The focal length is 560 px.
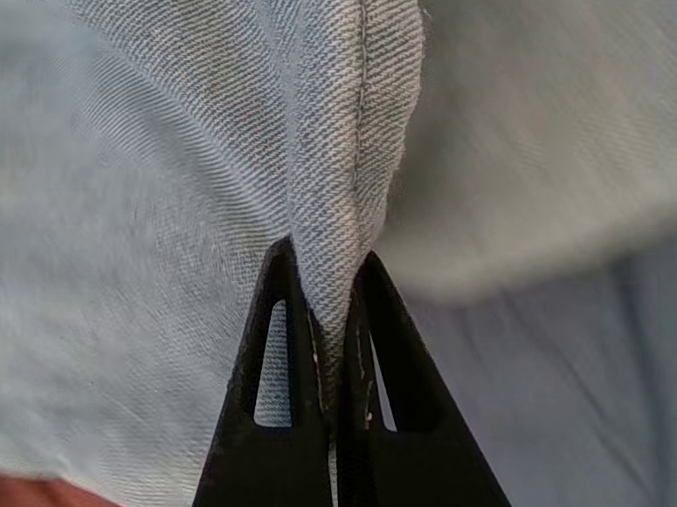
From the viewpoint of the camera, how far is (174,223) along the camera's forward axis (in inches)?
6.82

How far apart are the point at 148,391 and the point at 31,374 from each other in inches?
1.93

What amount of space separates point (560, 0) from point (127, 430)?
201 mm

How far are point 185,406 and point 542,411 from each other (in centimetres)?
12.6

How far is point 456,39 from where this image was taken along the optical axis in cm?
17.5

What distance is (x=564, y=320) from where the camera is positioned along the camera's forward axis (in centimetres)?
20.6

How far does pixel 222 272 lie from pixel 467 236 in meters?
0.088

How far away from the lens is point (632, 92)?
0.179 m

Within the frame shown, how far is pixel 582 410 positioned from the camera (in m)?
0.202

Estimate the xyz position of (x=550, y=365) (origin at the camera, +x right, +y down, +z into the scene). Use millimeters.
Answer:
(74, 40, 208)

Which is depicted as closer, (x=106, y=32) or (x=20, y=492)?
(x=106, y=32)

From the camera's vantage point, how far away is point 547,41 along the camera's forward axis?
17.7cm

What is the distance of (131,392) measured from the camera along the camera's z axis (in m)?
0.193

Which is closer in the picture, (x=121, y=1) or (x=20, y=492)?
(x=121, y=1)

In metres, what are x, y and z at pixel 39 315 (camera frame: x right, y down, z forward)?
(-0.108, 0.022, 0.191)

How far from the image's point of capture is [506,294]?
0.210m

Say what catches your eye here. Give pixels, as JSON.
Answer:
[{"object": "denim", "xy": [354, 121]}]
